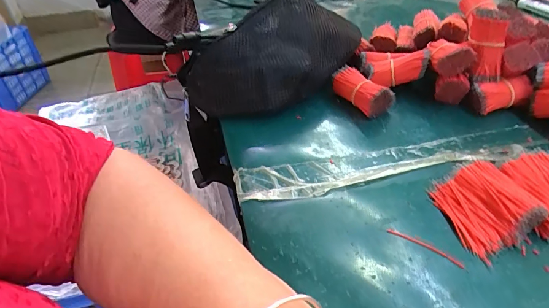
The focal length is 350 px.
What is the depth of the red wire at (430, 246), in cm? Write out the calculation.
Edge pixels: (387, 229), (465, 267)
True size ≈ 6.6 cm
Size in the image = sqrt((465 - 387)^2 + (267 - 229)^2) = 87 px
Distance = focal length * true size / size in the image = 350 * 6.6 / 87 = 26.6 cm
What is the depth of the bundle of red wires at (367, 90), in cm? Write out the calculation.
Edge pixels: (336, 72), (387, 109)
True size ≈ 7.3 cm
Size in the image = sqrt((387 - 336)^2 + (109 - 72)^2) = 63 px
Distance = focal length * true size / size in the image = 350 * 7.3 / 63 = 40.6 cm
